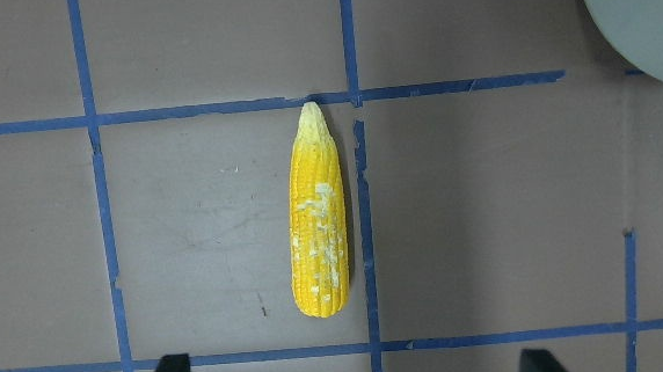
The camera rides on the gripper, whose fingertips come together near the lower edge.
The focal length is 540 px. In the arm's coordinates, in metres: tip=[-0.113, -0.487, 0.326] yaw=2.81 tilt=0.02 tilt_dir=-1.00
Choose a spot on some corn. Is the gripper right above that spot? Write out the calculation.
Corn: pixel (318, 198)
Where the gripper would land: (333, 208)
Gap right in the picture ≈ -0.013 m
Gap up in the picture ≈ 0.009 m
Picture right, in the arm's axes = (cos(yaw), sin(yaw)) = (cos(2.81), sin(2.81)) = (-0.946, 0.326)
Picture up, in the arm's axes = (-sin(yaw), cos(yaw)) = (-0.326, -0.946)
Move = gap right × picture right + gap up × picture up = -0.013 × (-0.946, 0.326) + 0.009 × (-0.326, -0.946) = (0.009, -0.013) m
New position = tip + move = (-0.113, -0.487) + (0.009, -0.013) = (-0.104, -0.500) m
Length of the move = √(0.009² + (-0.013)²) = 0.016 m
Lined up (within 0.02 m)? 0.016 < 0.02, so yes
